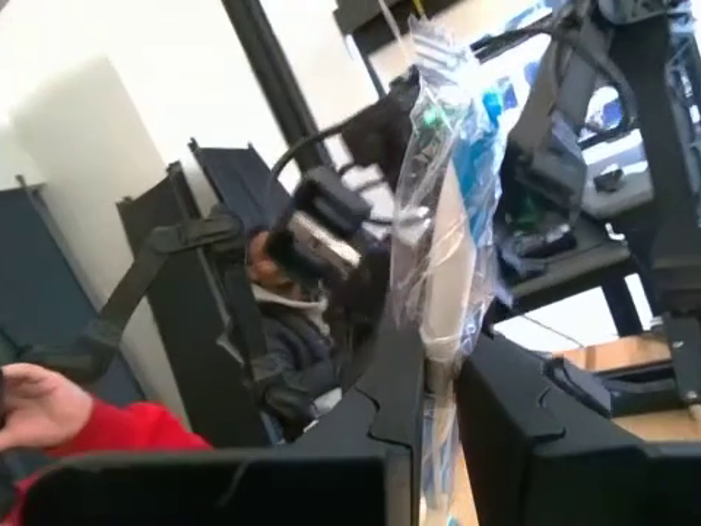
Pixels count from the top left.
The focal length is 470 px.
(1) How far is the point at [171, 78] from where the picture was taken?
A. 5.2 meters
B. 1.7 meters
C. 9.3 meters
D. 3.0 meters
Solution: B
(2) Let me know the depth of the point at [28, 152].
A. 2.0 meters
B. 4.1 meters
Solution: A
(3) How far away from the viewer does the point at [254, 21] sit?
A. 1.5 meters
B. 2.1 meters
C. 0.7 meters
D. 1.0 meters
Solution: C
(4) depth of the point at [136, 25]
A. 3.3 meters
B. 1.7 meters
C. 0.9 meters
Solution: B
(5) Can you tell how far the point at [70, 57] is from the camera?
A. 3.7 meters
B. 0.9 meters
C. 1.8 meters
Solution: C
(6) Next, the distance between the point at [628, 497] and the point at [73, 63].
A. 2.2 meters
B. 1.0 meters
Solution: A
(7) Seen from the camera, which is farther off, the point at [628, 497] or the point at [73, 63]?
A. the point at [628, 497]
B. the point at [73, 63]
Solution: B
